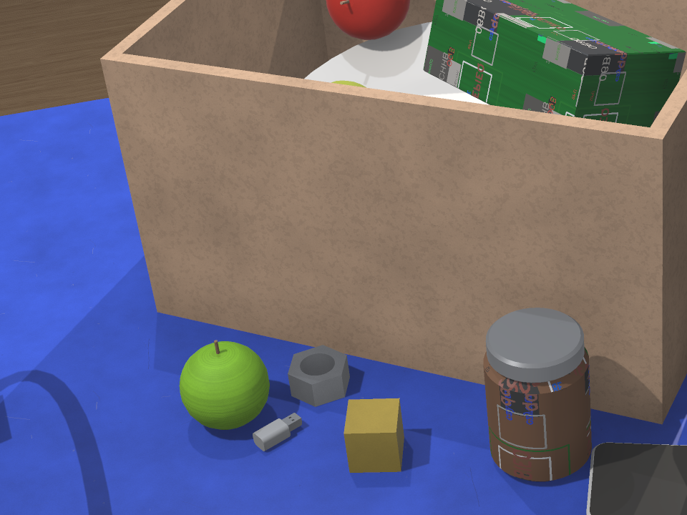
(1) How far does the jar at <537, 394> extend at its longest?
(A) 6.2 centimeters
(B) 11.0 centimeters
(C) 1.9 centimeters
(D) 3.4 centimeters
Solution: B
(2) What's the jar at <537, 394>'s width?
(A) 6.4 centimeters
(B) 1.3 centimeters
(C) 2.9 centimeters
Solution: A
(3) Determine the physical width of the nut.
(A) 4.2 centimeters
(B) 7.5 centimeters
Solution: A
